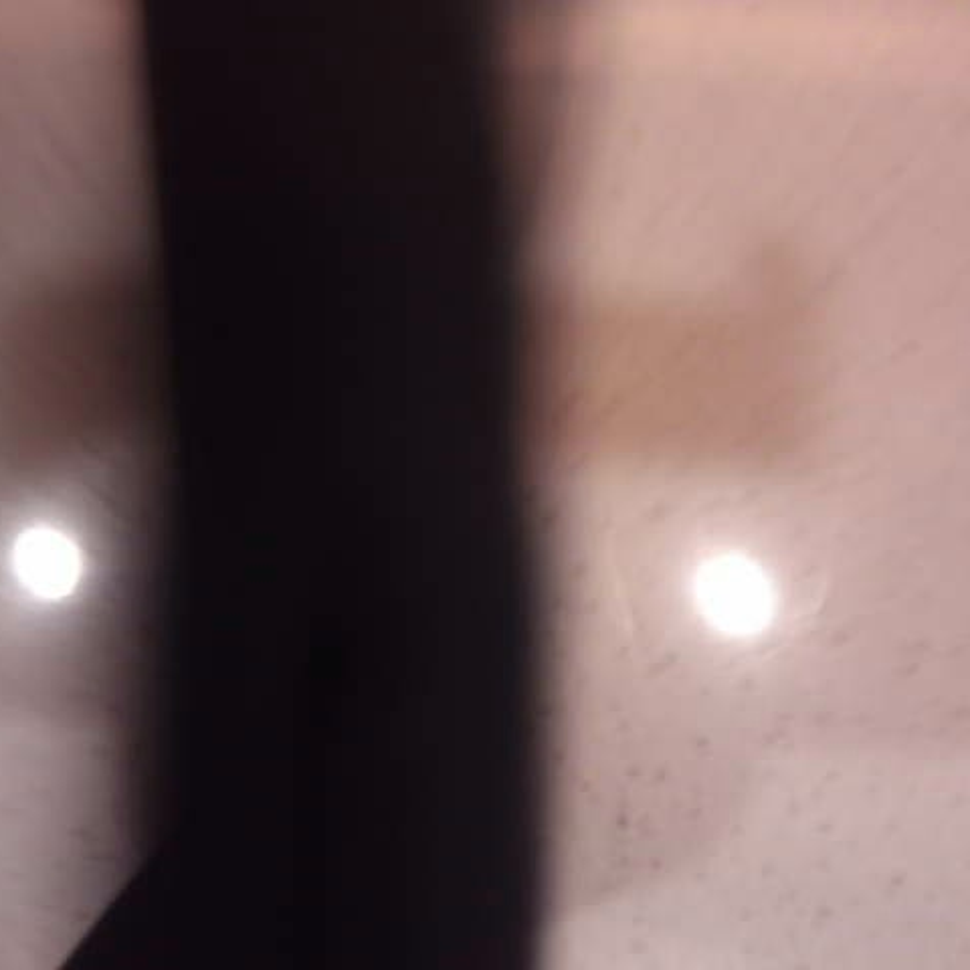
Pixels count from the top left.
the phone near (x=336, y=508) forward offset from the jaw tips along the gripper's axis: 2.7 centimeters.
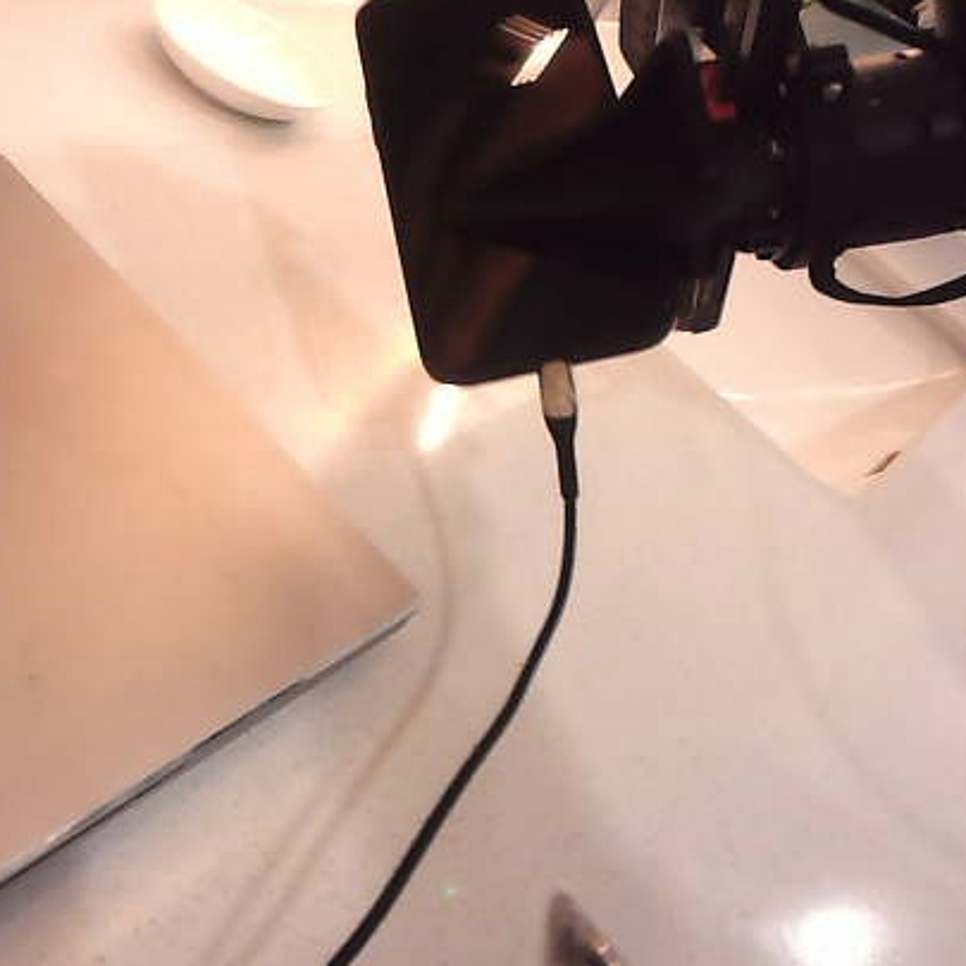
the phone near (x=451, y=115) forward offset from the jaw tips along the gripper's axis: 29.9 centimeters.
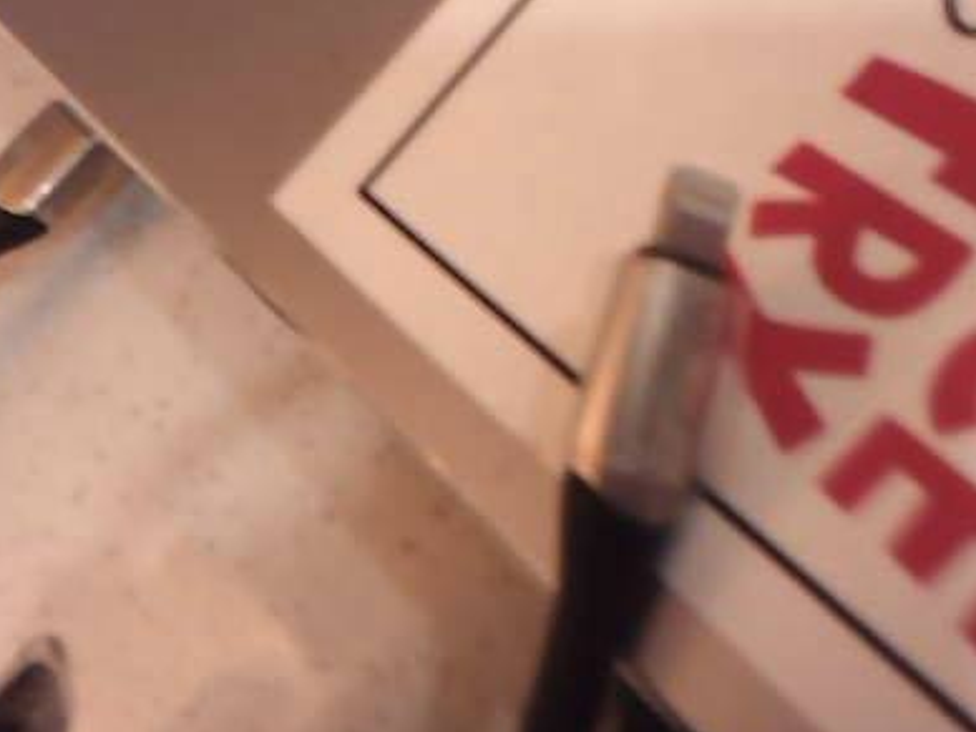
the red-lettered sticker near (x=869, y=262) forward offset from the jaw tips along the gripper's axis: 2.0 centimeters.
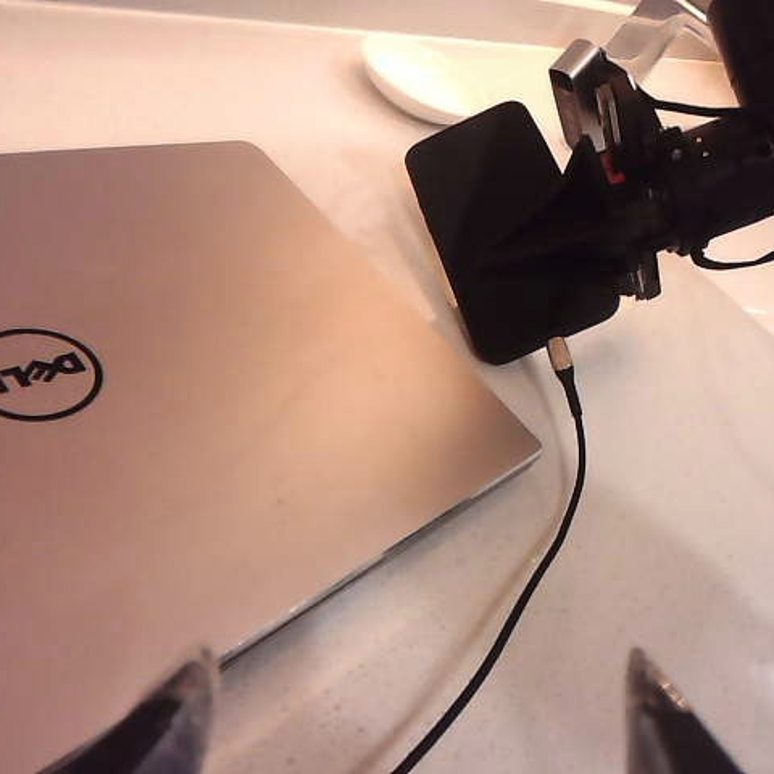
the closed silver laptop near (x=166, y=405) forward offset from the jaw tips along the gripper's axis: 15.4 centimeters.
